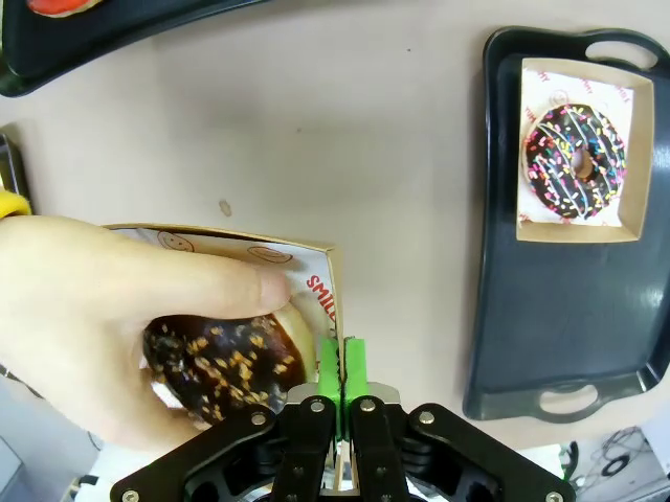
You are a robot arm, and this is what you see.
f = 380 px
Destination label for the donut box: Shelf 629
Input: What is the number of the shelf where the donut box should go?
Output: The donut box should go on shelf 629.
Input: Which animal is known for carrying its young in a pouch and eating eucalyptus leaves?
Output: The koala.
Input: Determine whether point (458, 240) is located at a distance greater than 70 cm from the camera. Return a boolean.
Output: false
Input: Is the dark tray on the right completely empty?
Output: No, it isn't.
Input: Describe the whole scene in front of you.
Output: Your green-tipped gripper is at the edge of a cardboard box holding a chocolate-glazed donut with chopped toppings, while a person's hand reaches over the box. To the right, a dark tray holds another boxed donut with chocolate icing and colorful sprinkles. Part of another dark tray with a reddish-topped item is visible at the top left of the pale table.
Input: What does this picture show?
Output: It shows a robot gripper and a person's hand at a boxed donut on a pale table, with another boxed donut on a dark tray nearby.
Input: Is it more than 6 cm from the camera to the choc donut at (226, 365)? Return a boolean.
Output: true
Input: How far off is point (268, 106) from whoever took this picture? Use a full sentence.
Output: The estimated depth of point (268, 106) from the camera is 29.4 cm.
